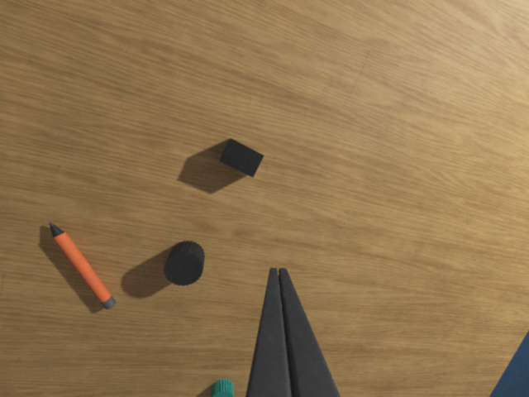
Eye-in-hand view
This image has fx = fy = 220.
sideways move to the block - Left: 2.7 centimeters.
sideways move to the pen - Left: 18.5 centimeters.
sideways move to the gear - Left: 6.0 centimeters.
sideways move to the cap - Left: 8.5 centimeters.
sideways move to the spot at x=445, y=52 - Right: 19.5 centimeters.
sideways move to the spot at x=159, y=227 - Left: 11.6 centimeters.
